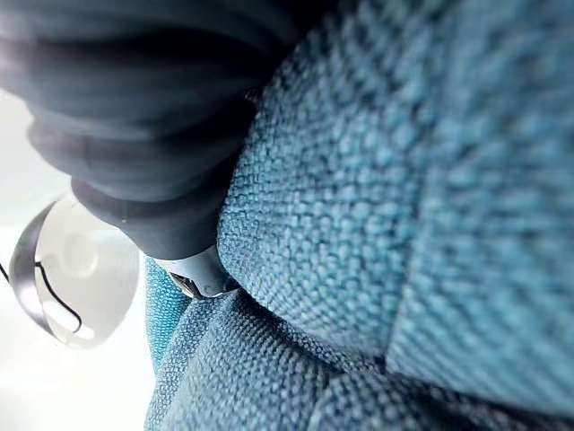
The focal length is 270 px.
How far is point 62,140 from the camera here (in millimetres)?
46

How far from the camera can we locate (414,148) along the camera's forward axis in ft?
0.104

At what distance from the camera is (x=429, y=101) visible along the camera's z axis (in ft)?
0.098

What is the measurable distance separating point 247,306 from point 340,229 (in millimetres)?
41

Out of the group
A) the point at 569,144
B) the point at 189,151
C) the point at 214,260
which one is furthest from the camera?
the point at 214,260

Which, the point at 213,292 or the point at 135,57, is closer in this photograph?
the point at 135,57

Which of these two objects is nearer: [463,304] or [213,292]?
[463,304]

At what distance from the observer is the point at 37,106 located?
0.041 meters

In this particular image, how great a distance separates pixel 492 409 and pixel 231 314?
0.053 meters

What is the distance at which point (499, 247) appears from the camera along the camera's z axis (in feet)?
0.090

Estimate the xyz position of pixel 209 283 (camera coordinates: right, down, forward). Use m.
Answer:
(-0.020, 0.016, 0.078)

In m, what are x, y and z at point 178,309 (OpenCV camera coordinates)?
(-0.038, 0.031, 0.100)

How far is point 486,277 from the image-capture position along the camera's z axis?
2.8 cm

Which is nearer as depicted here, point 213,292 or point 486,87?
point 486,87

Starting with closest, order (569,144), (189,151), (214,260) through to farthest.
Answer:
(569,144), (189,151), (214,260)

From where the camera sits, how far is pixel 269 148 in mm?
46

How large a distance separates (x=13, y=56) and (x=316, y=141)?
43 millimetres

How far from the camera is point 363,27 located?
0.034 meters

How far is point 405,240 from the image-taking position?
0.034 metres

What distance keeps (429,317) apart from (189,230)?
0.166ft

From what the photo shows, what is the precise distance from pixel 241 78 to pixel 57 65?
0.025m

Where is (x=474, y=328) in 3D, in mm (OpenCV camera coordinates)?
(21, 11, 29)
